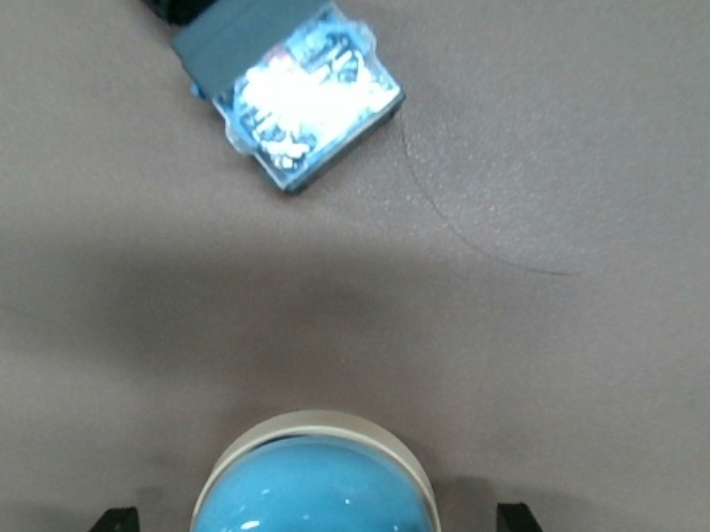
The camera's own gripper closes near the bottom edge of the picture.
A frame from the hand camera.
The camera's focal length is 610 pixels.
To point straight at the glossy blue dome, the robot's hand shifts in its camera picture up.
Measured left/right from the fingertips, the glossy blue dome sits 0.1 inches to the right.
